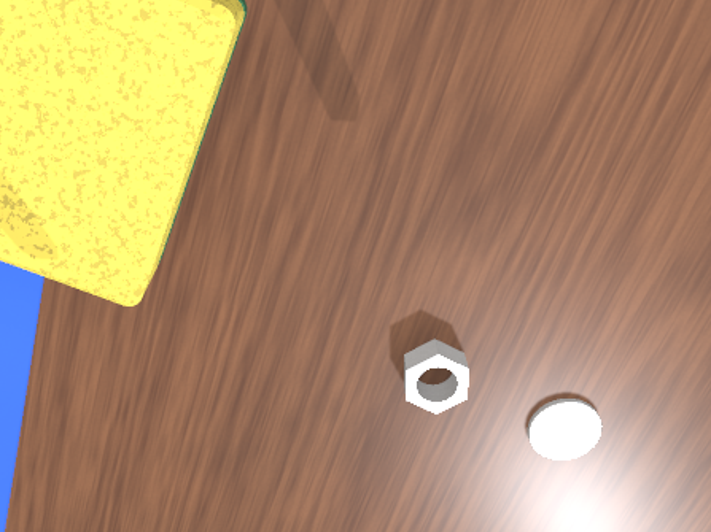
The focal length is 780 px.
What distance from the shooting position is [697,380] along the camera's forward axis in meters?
0.216

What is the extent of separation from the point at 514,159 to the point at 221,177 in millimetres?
70

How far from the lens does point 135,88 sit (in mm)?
154

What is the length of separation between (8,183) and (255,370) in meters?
0.082

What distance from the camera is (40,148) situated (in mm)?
158

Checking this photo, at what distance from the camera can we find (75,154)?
0.522ft

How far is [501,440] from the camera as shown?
22.3 cm

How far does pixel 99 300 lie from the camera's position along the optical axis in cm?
20.2

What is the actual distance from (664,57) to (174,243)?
122 mm

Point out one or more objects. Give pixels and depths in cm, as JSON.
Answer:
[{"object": "nut", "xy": [441, 391], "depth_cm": 21.1}, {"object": "coin", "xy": [565, 429], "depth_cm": 21.9}, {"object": "sponge", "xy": [8, 91], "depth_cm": 15.4}]

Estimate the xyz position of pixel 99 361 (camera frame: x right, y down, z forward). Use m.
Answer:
(-0.070, 0.026, 0.210)

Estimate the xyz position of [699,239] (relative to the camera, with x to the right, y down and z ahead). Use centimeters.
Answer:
(8.4, -0.6, 19.9)

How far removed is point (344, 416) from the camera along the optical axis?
8.61 inches

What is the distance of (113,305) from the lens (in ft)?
0.666
